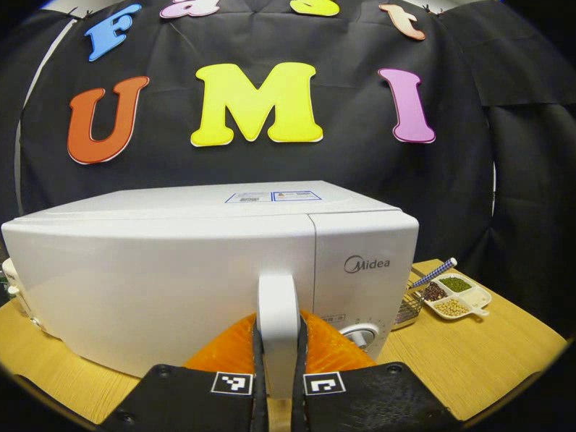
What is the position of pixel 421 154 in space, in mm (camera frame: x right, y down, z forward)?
(409, -211, 599)

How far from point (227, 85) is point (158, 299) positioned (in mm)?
617

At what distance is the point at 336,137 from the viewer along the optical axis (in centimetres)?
58.9

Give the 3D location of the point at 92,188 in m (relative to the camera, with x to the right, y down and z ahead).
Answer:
(-0.553, -0.085, 0.476)

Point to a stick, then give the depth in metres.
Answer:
(434, 273), 0.262 metres

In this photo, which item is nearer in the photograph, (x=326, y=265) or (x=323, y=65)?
(x=326, y=265)

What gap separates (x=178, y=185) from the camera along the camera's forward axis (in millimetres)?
543

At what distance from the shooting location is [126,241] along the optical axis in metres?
0.118

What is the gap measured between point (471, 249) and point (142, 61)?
132.9cm

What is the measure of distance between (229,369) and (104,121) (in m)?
0.730

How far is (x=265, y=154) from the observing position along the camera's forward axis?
57.6cm

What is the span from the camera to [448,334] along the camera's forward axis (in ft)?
0.823

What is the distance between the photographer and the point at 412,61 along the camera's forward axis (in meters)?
0.525

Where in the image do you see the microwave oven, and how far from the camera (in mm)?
(213, 267), 126 mm

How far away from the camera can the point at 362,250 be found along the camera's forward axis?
0.419ft

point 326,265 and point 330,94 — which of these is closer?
point 326,265

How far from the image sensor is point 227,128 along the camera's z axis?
547mm

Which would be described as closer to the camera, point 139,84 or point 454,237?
point 139,84

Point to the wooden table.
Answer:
(474,361)

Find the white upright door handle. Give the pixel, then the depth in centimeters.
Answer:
[278, 310], 11.0 centimeters
